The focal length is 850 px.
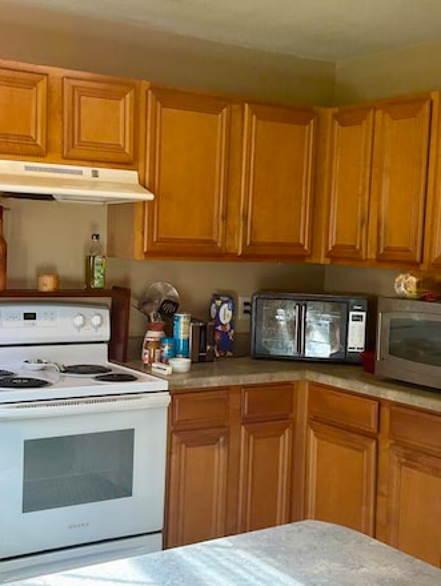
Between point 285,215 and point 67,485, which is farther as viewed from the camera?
point 285,215

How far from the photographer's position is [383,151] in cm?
379

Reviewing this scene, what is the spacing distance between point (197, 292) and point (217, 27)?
125 centimetres

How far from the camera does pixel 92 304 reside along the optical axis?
384 centimetres

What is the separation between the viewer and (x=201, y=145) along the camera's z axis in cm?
377

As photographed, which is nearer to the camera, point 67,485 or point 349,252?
point 67,485

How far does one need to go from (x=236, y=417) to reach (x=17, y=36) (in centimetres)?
188

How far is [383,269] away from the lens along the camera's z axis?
13.8 ft

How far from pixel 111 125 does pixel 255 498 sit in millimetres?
1739

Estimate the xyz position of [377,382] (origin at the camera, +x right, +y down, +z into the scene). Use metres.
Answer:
(0.65, 0.37, 3.52)

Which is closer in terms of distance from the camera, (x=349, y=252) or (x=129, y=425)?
(x=129, y=425)

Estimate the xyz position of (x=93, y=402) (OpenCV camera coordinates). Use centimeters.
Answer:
(-48, 42, 325)

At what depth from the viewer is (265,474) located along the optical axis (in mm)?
3800

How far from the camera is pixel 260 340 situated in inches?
161

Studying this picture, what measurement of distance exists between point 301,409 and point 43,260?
1.34 meters

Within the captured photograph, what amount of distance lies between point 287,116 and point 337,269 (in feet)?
3.13

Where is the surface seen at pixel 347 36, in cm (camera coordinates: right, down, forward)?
(59, -119, 398)

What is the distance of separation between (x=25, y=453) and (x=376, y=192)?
189 cm

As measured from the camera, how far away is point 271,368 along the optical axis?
3.85 metres

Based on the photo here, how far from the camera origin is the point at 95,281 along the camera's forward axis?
3.83 meters

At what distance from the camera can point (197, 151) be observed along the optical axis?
376cm
